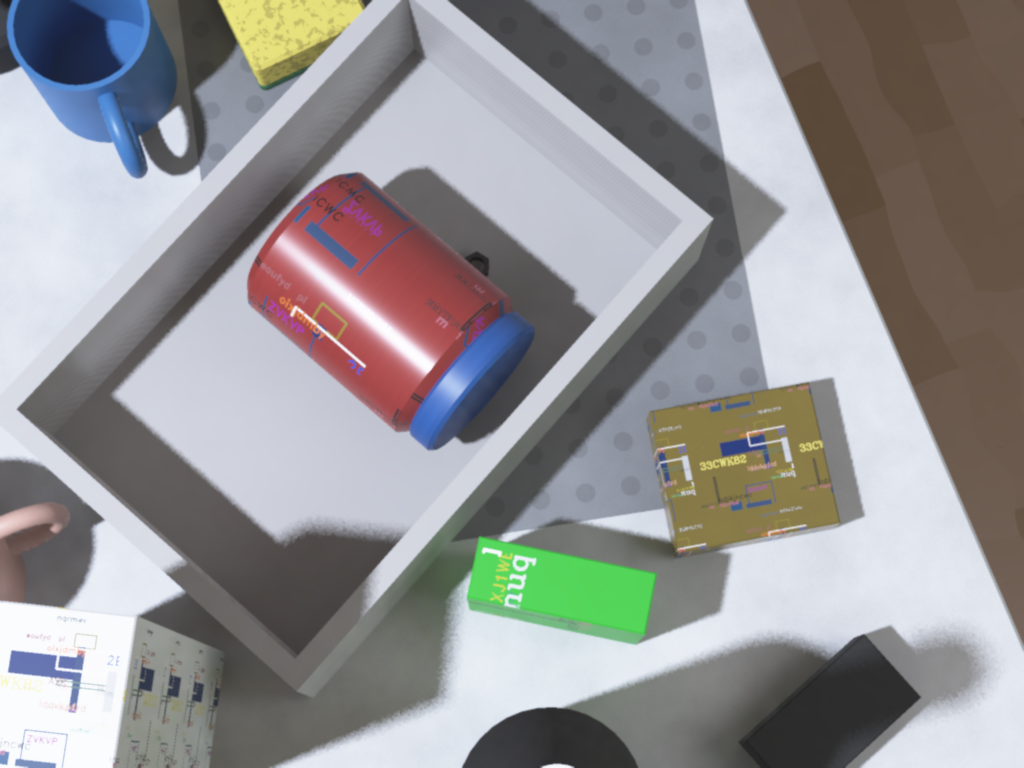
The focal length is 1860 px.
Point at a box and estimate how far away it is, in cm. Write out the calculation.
Position in the image: (742, 470)
Edge pixels: (659, 485), (824, 454)
Size in pixels = √((824 − 659)² + (485 − 454)²) = 168 px
Physical size ≈ 8.4 cm
Depth = focal length × physical size / size in pixels = 1860 × 8.4 / 168 = 93.0 cm
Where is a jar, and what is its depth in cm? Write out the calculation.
Position in the image: (388, 309)
Edge pixels: (283, 219), (491, 398)
Size in pixels = √((491 − 283)² + (398 − 219)²) = 274 px
Physical size ≈ 13.6 cm
Depth = focal length × physical size / size in pixels = 1860 × 13.6 / 274 = 92.3 cm
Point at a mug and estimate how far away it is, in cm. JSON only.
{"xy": [93, 56], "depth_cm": 99.5}
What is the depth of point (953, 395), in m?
1.59
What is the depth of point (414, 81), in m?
0.99
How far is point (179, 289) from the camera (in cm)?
95.6
